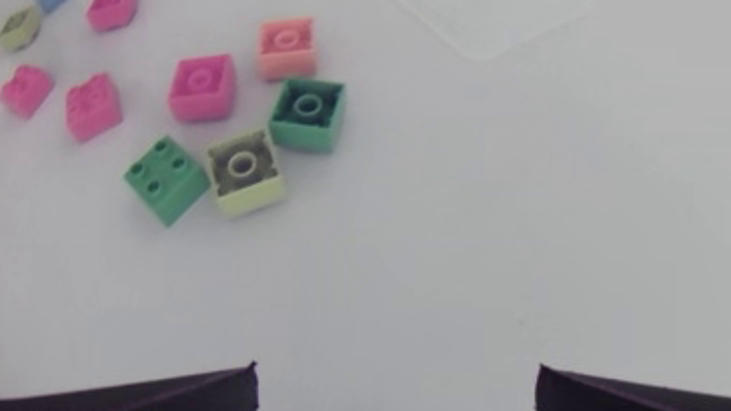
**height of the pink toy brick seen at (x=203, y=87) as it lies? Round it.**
I'd say 2 cm.

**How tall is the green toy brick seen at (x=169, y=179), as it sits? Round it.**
It stands 2 cm high.

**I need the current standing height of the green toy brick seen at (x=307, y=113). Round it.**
Its top is 2 cm up.

